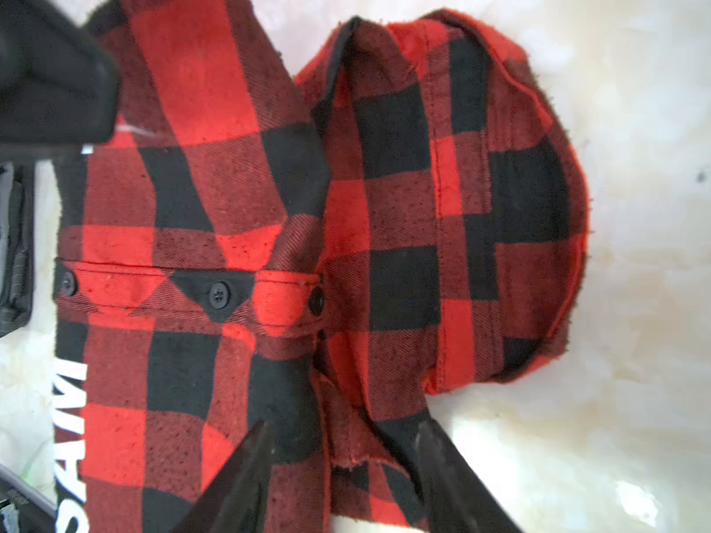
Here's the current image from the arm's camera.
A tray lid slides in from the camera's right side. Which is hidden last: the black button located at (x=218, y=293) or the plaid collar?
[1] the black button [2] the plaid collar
1
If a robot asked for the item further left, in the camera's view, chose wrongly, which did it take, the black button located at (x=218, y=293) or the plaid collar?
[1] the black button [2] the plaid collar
2
